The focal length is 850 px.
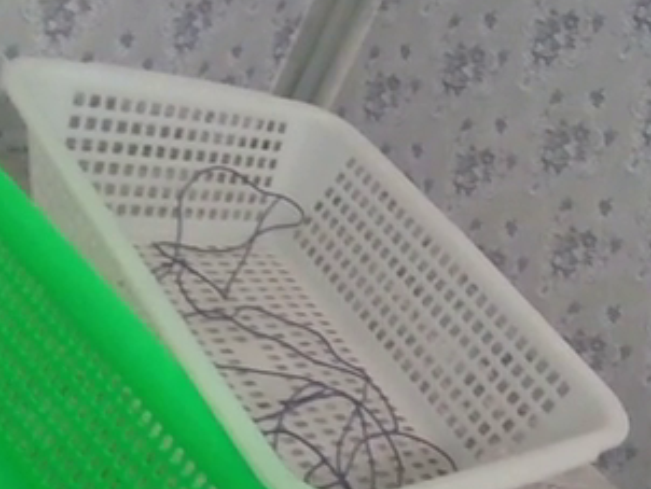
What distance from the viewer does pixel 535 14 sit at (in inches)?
27.27

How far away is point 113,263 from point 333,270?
0.850 ft

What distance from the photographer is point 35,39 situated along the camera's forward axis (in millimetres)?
621

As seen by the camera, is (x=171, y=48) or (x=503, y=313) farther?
(x=171, y=48)

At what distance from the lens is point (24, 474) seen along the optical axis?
1.257 feet

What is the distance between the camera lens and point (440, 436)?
1.791ft

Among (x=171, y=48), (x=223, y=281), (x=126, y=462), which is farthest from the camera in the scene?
(x=171, y=48)

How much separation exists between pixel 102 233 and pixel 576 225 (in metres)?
0.42

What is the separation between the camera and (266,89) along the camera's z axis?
822mm

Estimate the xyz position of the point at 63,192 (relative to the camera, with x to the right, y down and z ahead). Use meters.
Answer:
(-0.127, -0.024, 0.434)

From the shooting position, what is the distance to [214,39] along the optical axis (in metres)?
0.74

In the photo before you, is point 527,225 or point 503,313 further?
point 527,225

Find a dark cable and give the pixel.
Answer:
(330, 421)

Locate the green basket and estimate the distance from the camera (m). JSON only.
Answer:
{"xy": [39, 412], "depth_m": 0.381}

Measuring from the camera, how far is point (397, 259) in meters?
0.60

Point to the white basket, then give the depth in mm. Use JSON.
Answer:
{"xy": [468, 345], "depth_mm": 553}

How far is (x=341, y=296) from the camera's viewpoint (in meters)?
0.62

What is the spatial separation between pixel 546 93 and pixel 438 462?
0.33 m

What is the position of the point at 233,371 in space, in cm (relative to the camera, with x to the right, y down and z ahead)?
(-5.5, 7.7, 51.5)

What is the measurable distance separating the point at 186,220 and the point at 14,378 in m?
0.23
